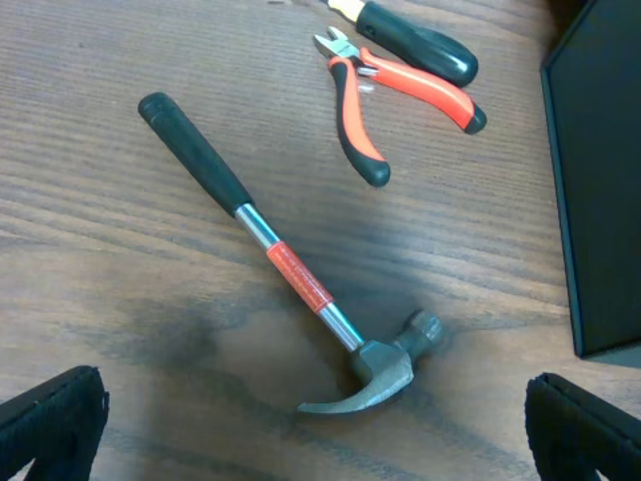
- Advising a photographer using on-camera flash on two matching objects: which risks being underexposed, the hammer at (382, 361) or the screwdriver at (432, 52)?
1: the hammer 2: the screwdriver
- 2: the screwdriver
- If they were matching objects, which would take up fewer pixels in this wrist-camera shot, the hammer at (382, 361) or the screwdriver at (432, 52)?
1: the hammer 2: the screwdriver
- 2: the screwdriver
